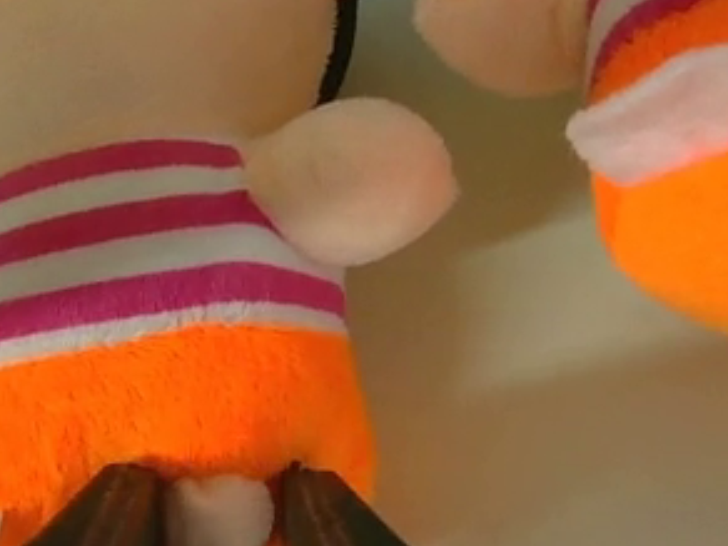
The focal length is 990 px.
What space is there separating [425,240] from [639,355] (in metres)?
0.05

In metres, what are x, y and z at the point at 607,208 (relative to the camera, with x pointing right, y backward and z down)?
(0.031, -0.134, -0.008)

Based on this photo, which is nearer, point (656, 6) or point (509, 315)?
point (656, 6)

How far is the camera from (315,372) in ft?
0.46

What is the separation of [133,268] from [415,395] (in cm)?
7.0

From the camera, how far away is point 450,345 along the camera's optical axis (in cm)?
18.9

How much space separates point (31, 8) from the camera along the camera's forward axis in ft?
0.49

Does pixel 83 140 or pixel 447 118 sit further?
pixel 447 118

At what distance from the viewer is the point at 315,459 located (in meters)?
0.14

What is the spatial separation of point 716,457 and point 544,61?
67 millimetres

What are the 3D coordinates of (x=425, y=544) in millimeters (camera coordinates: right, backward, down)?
(11, -174, 48)

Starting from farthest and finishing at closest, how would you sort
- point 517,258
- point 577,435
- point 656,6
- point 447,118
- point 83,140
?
point 447,118
point 517,258
point 577,435
point 83,140
point 656,6

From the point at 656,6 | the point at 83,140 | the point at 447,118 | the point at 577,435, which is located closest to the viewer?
the point at 656,6

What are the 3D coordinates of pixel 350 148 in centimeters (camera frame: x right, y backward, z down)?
(-0.2, -14.3, -1.8)

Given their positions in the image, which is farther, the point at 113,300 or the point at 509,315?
the point at 509,315

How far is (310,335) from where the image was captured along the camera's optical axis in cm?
14.2

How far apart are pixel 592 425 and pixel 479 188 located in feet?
0.18

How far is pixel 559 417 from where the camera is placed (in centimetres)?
17.4

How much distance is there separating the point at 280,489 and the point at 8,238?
0.06 m

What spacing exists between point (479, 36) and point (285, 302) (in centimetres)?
4.9

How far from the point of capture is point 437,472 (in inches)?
7.03

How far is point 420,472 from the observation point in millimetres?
180

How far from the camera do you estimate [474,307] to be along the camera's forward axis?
7.48 inches
